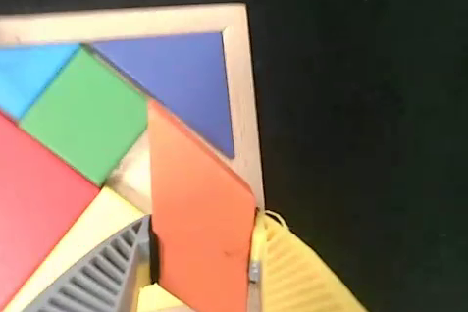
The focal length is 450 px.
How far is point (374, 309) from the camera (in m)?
0.193
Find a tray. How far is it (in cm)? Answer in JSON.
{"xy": [86, 23], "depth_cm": 16.3}
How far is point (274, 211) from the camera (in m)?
0.183
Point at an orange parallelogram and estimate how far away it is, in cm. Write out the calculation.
Location: (198, 187)
Edge pixels: (151, 223), (255, 218)
Size in pixels = √((255 - 151)² + (223 - 218)²) = 104 px
Real size ≈ 2.9 cm
Depth = focal length · real size / size in pixels = 450 · 2.9 / 104 = 12.5 cm
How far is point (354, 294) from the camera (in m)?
0.192
